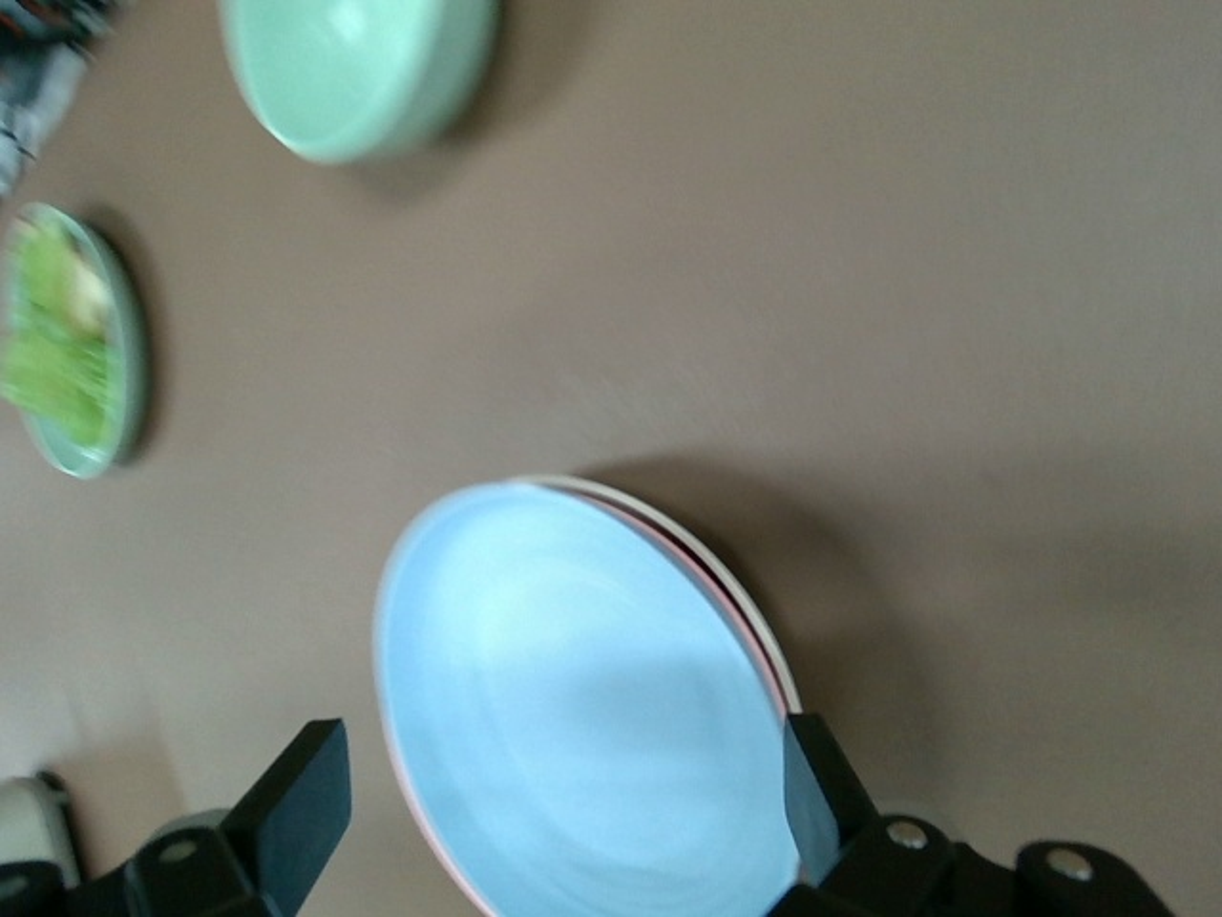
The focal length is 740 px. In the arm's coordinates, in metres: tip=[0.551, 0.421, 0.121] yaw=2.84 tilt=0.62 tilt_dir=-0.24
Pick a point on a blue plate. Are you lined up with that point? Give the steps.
Blue plate: pixel (575, 690)
Going straight down, the gripper lands at: (732, 619)
Gap right in the image ≈ -0.075 m
Gap up in the image ≈ -0.051 m
Image right, in the arm's axes = (cos(yaw), sin(yaw)) = (cos(2.84), sin(2.84)) = (-0.955, 0.297)
Image up, in the arm's axes = (-sin(yaw), cos(yaw)) = (-0.297, -0.955)
Move = gap right · image right + gap up · image up = -0.075 · (-0.955, 0.297) + (-0.051) · (-0.297, -0.955) = (0.087, 0.026) m
Goal = tip + move = (0.551, 0.421) + (0.087, 0.026) = (0.638, 0.447) m
Distance to move = √(0.087² + 0.026²) = 0.091 m
Lined up (within 0.02 m)? 0.091 ≥ 0.02, so no
